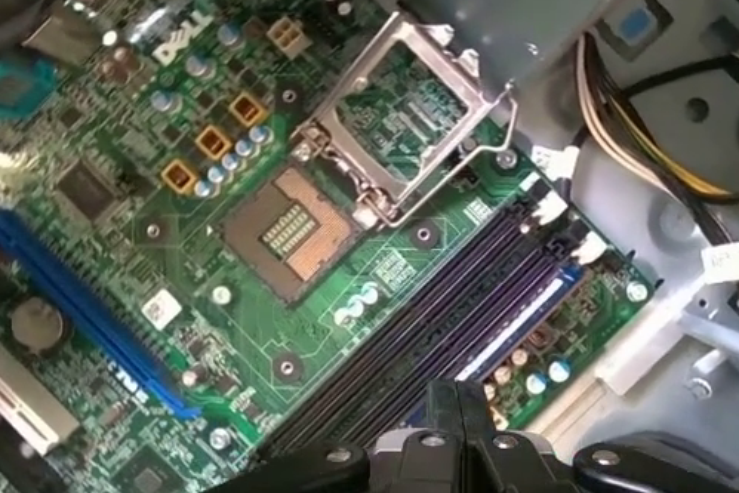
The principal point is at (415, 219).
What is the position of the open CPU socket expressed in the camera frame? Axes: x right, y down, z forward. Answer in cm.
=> [-4.9, 0.3, 22.8]
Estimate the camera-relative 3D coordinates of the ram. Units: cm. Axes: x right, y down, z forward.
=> [3.8, 3.4, 21.3]
